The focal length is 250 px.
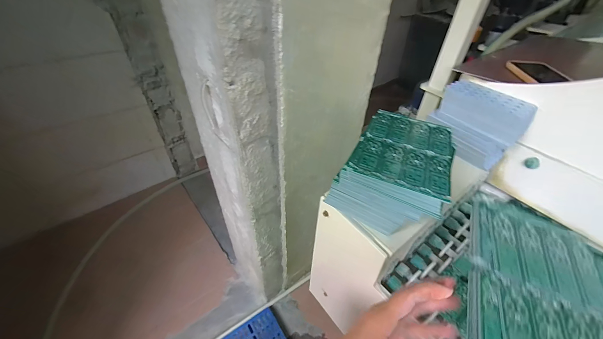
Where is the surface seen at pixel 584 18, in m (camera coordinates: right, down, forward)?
(1.404, -0.749, 1.262)

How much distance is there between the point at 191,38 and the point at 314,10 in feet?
0.853

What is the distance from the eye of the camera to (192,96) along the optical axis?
717mm

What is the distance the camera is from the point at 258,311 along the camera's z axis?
4.326ft

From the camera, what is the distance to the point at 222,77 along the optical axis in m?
0.504

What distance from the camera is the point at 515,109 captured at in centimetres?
47.8

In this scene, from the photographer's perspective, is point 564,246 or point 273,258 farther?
point 273,258

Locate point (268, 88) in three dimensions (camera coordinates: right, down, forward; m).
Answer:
(-0.074, -0.179, 0.563)

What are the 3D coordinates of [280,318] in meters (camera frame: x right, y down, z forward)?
(-0.109, 0.764, 1.301)

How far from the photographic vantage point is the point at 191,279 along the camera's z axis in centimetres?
201.5

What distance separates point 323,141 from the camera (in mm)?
813

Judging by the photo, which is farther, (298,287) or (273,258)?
(298,287)

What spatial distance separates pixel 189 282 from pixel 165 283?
0.177 m

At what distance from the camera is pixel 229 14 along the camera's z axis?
41.9cm

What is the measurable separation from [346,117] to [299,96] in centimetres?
24.7

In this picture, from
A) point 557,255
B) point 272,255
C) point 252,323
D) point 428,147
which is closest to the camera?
point 557,255

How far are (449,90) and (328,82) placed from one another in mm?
287

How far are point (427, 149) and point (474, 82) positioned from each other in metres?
0.311

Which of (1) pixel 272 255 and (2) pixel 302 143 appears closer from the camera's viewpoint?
(2) pixel 302 143

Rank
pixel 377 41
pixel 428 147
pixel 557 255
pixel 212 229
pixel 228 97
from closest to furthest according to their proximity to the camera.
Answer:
1. pixel 557 255
2. pixel 428 147
3. pixel 228 97
4. pixel 377 41
5. pixel 212 229

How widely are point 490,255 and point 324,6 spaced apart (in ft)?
1.757

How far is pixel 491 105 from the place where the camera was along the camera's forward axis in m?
0.498

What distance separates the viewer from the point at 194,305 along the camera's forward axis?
75.97 inches
